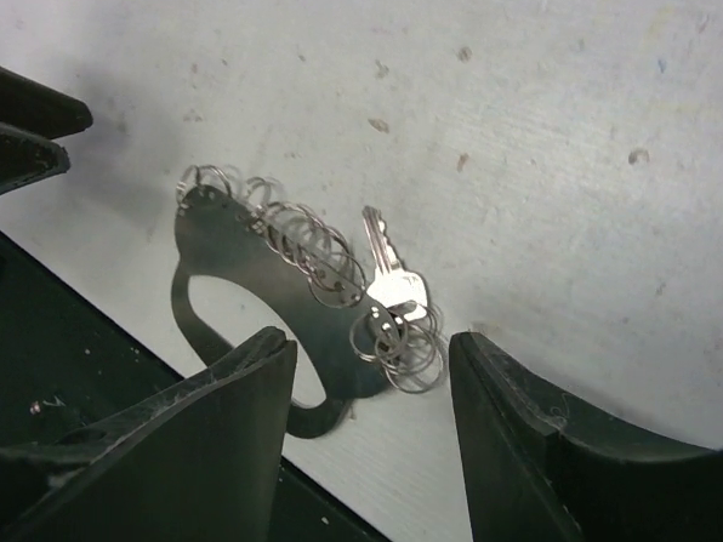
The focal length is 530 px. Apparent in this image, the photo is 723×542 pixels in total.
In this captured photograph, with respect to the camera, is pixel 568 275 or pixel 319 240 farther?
pixel 319 240

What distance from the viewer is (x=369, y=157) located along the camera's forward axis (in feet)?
0.748

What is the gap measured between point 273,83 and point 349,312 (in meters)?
0.118

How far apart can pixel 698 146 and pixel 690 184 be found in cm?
1.3

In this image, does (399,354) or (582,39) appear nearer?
(582,39)

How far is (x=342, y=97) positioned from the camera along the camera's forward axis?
235mm

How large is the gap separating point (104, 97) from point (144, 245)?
0.324 feet

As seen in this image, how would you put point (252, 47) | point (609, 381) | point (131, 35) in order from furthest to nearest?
1. point (131, 35)
2. point (252, 47)
3. point (609, 381)

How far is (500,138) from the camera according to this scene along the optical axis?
7.84 inches

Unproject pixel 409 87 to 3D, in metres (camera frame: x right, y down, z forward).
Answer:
(0.020, -0.076, 0.219)

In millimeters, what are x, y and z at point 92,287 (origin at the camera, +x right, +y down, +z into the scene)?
(-162, 10, 323)

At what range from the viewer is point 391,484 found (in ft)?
0.719

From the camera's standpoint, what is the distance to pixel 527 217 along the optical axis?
0.635ft

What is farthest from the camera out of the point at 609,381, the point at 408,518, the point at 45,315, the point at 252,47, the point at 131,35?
the point at 45,315

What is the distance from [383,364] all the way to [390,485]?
5.1 centimetres

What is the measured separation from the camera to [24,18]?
0.369 m

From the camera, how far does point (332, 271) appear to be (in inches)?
9.22

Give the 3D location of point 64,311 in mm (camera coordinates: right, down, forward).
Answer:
(-187, 25, 336)

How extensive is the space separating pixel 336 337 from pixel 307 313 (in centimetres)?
1.9

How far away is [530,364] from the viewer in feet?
0.629

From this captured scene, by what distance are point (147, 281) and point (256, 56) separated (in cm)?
13.6

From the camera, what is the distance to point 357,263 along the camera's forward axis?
0.728 feet

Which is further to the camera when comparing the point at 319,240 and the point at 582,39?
the point at 319,240
